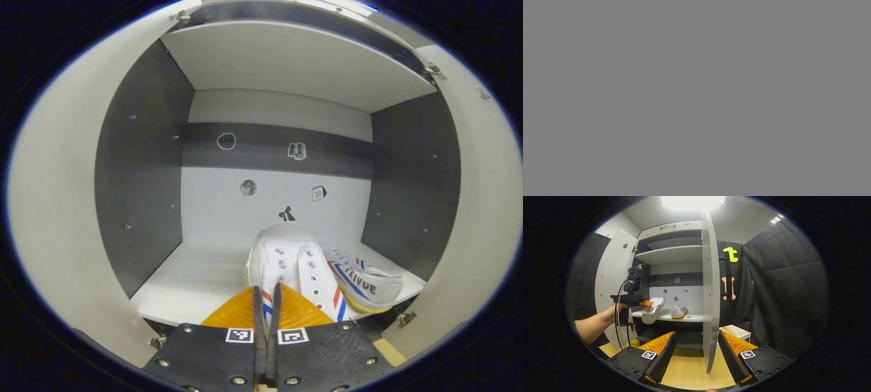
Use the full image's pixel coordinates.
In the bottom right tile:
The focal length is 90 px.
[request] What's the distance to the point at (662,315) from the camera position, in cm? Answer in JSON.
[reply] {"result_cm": 49.5}
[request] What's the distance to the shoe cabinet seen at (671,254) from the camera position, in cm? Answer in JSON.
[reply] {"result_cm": 52.0}
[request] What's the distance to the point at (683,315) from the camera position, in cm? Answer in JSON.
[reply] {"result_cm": 45.4}
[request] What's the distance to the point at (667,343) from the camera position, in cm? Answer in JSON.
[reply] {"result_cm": 10.1}
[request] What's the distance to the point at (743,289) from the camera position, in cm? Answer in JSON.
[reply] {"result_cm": 100.3}
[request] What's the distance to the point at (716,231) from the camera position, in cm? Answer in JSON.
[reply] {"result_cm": 98.2}
